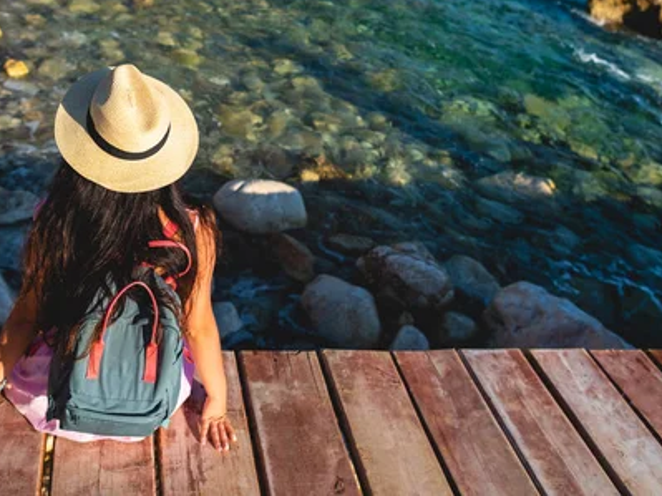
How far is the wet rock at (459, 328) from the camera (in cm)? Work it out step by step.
Edges: (439, 328), (478, 328)
Actual size ~ 29.3 cm
Size in pixels = 478 - 439 = 39 px
Focal length ~ 630 px
Distance = focal length * actual size / size in pixels = 630 * 29.3 / 39 = 473.3 cm
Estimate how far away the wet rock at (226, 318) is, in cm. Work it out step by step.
Edges: (217, 301), (226, 338)
Actual size ~ 27.5 cm
Size in pixels = sqrt((226 - 217)**2 + (338 - 301)**2) = 38 px
Distance = focal length * actual size / size in pixels = 630 * 27.5 / 38 = 455.9 cm
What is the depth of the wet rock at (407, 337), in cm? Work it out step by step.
Edges: (390, 346), (429, 345)
Actual size ~ 27.7 cm
Size in pixels = sqrt((429 - 390)**2 + (346 - 345)**2) = 39 px
Distance = focal length * actual size / size in pixels = 630 * 27.7 / 39 = 447.5 cm
